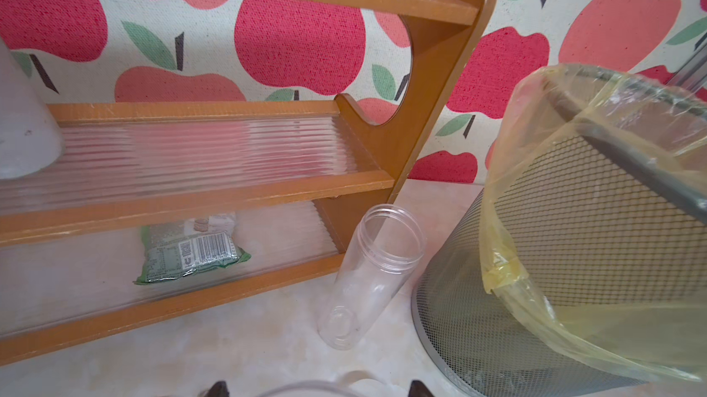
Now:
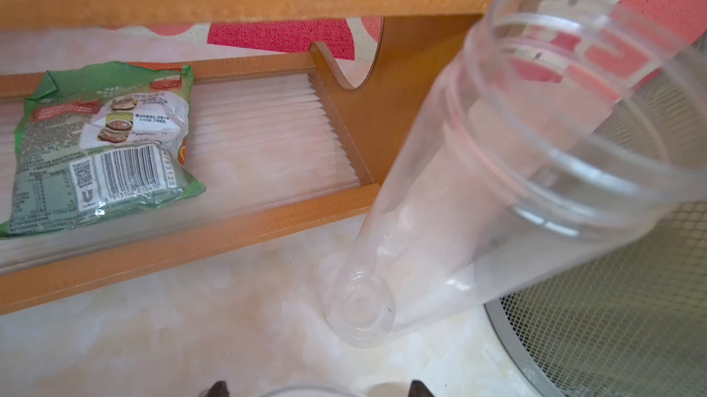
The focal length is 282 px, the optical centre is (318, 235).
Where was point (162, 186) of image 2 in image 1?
[228, 255]
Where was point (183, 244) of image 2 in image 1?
[237, 288]
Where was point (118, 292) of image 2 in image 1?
[197, 317]
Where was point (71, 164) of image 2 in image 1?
[179, 244]
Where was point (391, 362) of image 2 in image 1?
[357, 359]
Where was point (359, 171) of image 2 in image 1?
[337, 245]
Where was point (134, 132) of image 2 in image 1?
[210, 224]
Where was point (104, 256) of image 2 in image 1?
[195, 295]
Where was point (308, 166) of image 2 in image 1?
[306, 242]
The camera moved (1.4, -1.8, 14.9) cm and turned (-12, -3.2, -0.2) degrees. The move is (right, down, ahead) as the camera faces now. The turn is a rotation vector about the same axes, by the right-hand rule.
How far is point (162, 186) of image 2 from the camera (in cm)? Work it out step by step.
In image 1: (228, 255)
Lens distortion: small
With the camera's turn undone = (228, 255) rotated by (12, 3.2, 0.2) degrees = (245, 196)
Parallax in x = 245 − 162 = 83 px
Pixels from centre = 245 − 318 = -73 px
Depth = (focal length × move right − pixels from centre × move ahead) ÷ parallax = (282 × 1.4 − (-73) × 14.9) ÷ 83 = (394.8 − (-1087.7)) ÷ 83 = 1482.5 ÷ 83 = 17.9 cm
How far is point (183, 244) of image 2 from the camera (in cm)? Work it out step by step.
In image 1: (237, 288)
Lens distortion: small
With the camera's turn undone = (237, 288) rotated by (12, 3.2, 0.2) degrees = (255, 228)
Parallax in x = 255 − 183 = 72 px
Pixels from centre = 255 − 318 = -63 px
Depth = (focal length × move right − pixels from centre × move ahead) ÷ parallax = (282 × 1.4 − (-63) × 14.9) ÷ 72 = (394.8 − (-938.7)) ÷ 72 = 1333.5 ÷ 72 = 18.5 cm
